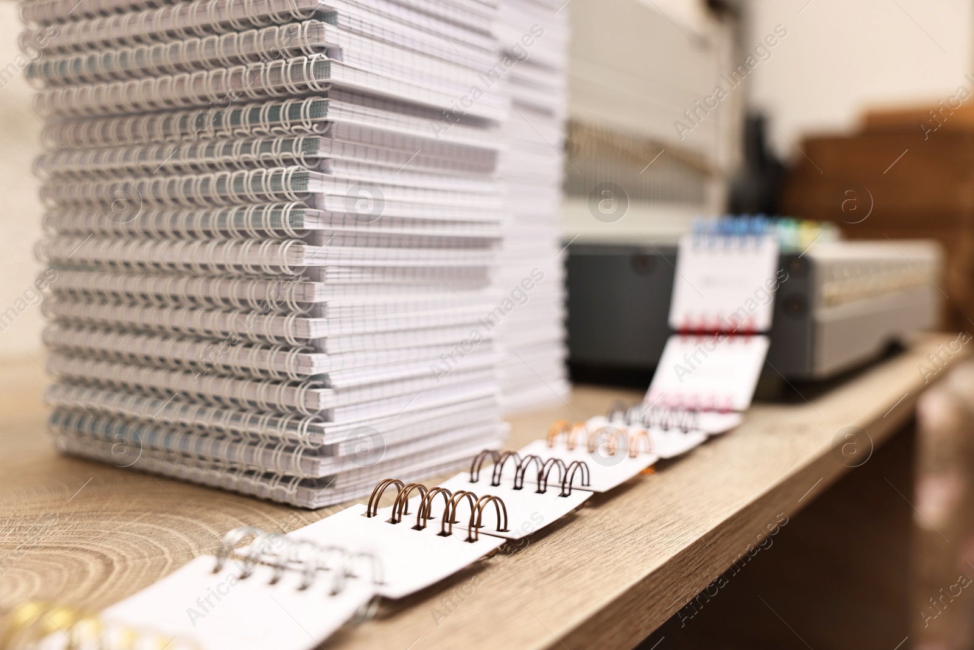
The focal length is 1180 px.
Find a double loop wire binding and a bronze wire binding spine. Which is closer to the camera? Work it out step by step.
Double loop wire binding: pixel (189, 87), depth: about 35.0 cm
Bronze wire binding spine: pixel (447, 508), depth: about 31.3 cm
Comparison: 31.3 < 35.0
Closer to the camera: bronze wire binding spine
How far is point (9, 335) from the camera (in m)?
0.520
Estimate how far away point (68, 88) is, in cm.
37.9
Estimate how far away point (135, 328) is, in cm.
38.0
